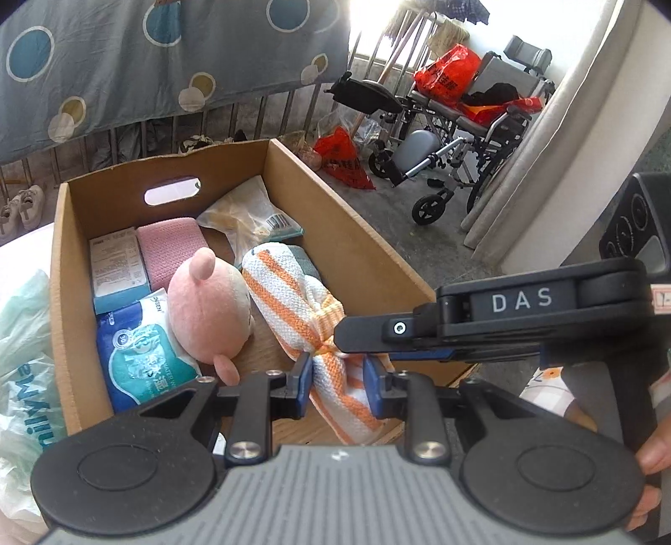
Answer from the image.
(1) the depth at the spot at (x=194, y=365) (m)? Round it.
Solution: Maybe 0.22m.
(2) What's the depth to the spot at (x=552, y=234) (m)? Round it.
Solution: That's 1.02m.
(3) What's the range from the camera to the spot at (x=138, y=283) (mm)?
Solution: Roughly 281mm from the viewpoint.
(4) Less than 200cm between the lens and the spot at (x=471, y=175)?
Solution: Yes
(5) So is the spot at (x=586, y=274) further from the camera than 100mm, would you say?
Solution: No
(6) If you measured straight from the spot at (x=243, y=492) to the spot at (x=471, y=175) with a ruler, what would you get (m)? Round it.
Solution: Best guess: 1.65m.
